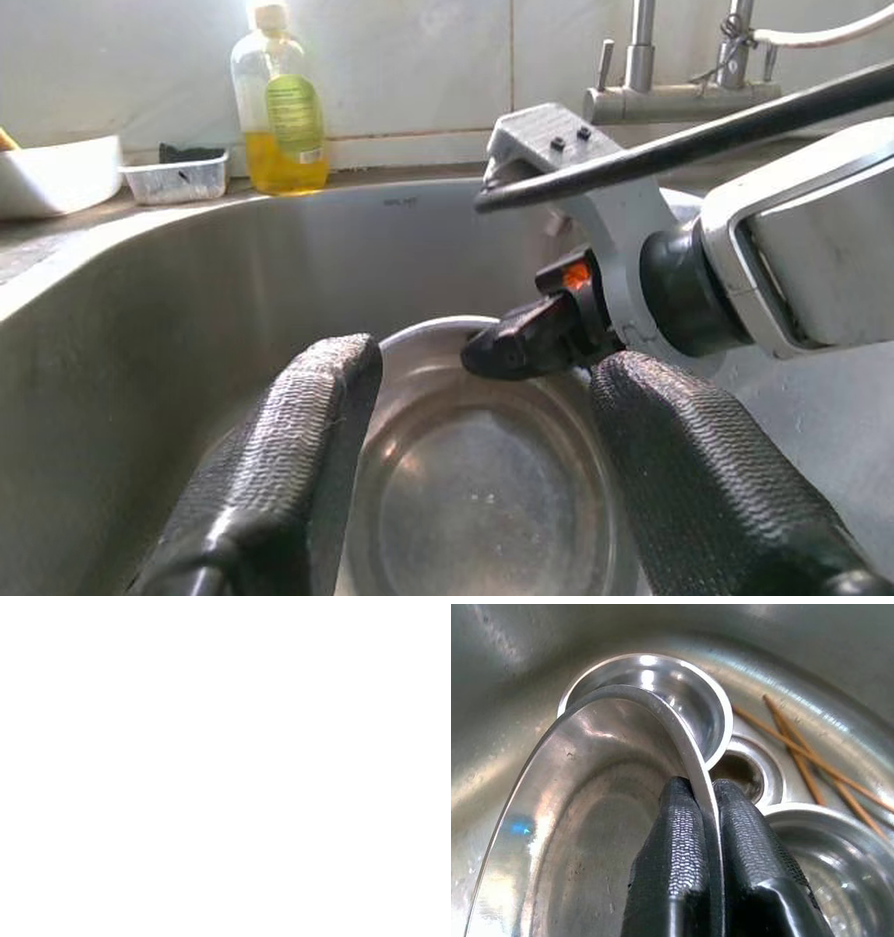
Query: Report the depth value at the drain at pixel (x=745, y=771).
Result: approximately 318 mm
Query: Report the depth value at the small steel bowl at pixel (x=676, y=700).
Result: approximately 326 mm
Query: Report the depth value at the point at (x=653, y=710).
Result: approximately 109 mm
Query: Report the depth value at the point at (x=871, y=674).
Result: approximately 283 mm
